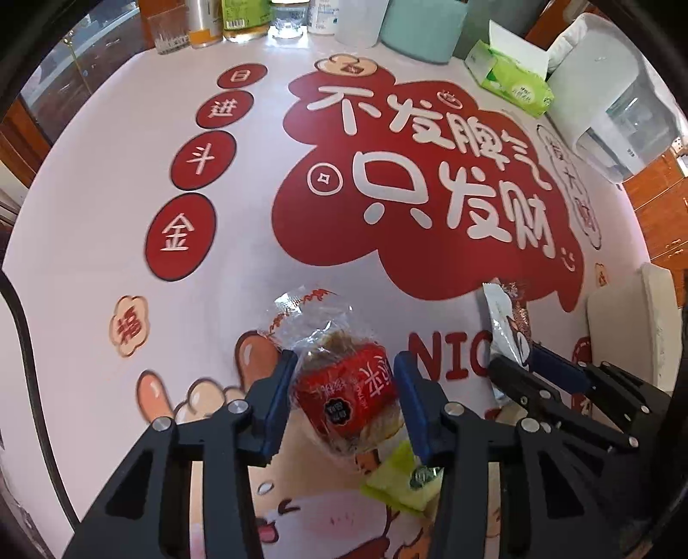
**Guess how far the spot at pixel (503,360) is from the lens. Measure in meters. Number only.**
0.137

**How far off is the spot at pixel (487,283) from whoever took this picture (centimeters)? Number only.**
17.0

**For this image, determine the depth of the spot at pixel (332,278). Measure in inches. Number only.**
6.1

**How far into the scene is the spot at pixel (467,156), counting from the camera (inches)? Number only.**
8.0

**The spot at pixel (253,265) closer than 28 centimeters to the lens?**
yes

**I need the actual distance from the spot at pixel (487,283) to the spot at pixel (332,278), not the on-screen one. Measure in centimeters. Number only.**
11.2

